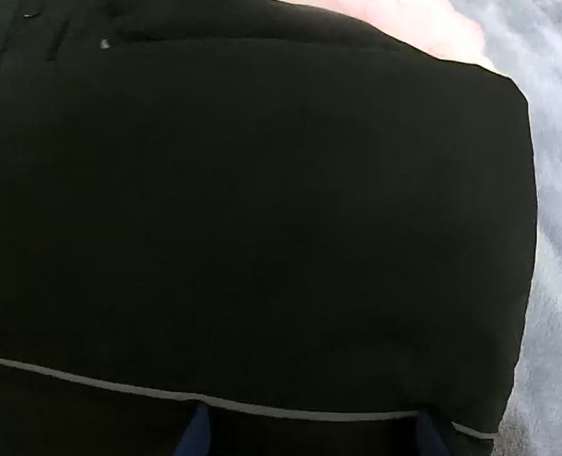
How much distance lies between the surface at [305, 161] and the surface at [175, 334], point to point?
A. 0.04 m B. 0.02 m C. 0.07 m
C. 0.07 m
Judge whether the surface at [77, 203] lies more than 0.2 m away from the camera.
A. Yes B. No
B. No
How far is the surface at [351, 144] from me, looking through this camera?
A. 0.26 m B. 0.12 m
B. 0.12 m
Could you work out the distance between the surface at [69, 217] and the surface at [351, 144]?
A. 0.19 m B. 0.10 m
B. 0.10 m
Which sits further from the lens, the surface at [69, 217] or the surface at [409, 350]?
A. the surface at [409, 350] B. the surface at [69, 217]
B. the surface at [69, 217]
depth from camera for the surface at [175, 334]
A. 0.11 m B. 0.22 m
A. 0.11 m
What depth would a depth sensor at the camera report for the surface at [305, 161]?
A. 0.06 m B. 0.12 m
B. 0.12 m
